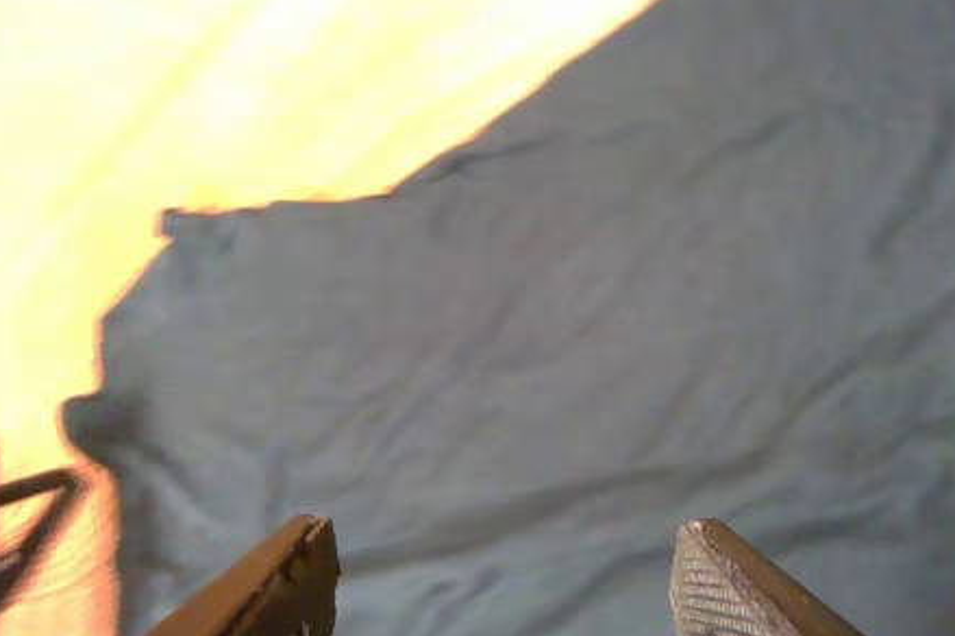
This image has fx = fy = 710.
1. How far must the end effector move forward until its tips are level with the cloth at pixel [782, 295]?
(A) 7.7cm
(B) 13.9cm
(B)
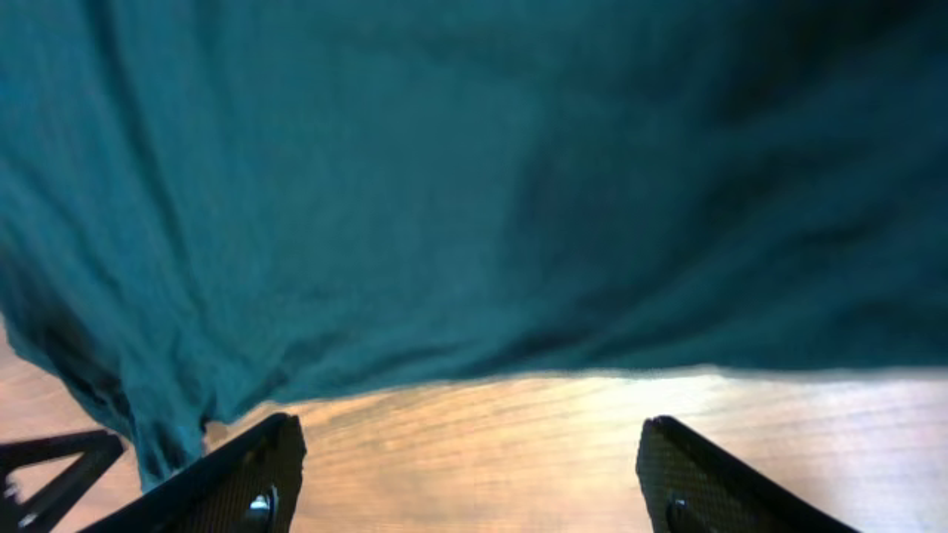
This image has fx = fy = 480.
2. How far must the end effector move forward until its tips are level with the cloth at pixel [350, 197]?
(A) 20.0cm
(B) 11.1cm
(C) 6.1cm
(B)
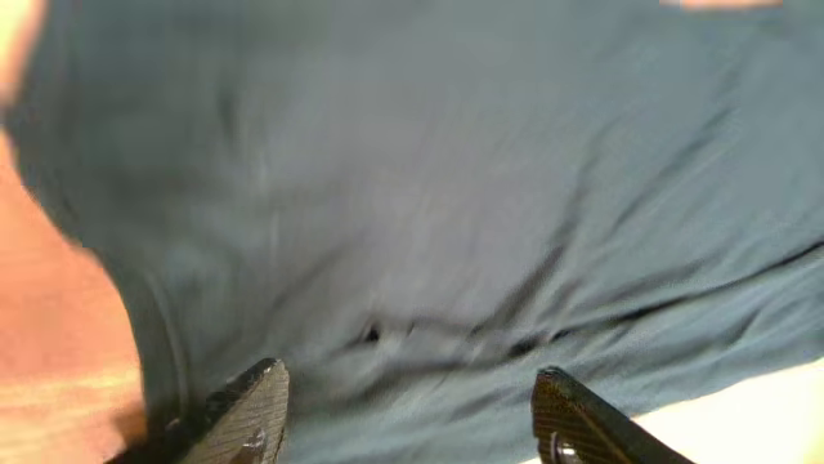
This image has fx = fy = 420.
3. How far must the end effector move forward until its tips are level with the cloth at pixel [428, 197]?
(A) 27.2cm
(B) 13.4cm
(C) 38.8cm
(D) 19.1cm
(B)
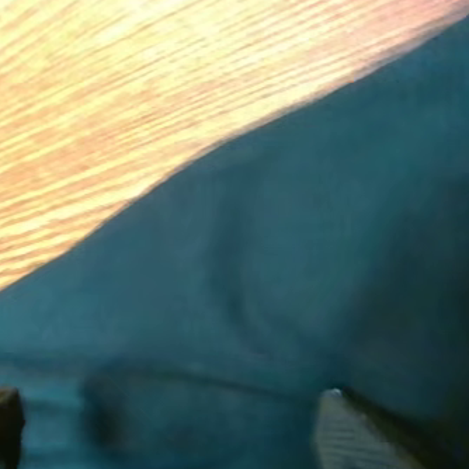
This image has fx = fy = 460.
4. How far must the end effector move forward until its tips are level with the navy cloth at pixel [378, 252]?
(A) 3.4cm
(B) 1.6cm
(B)
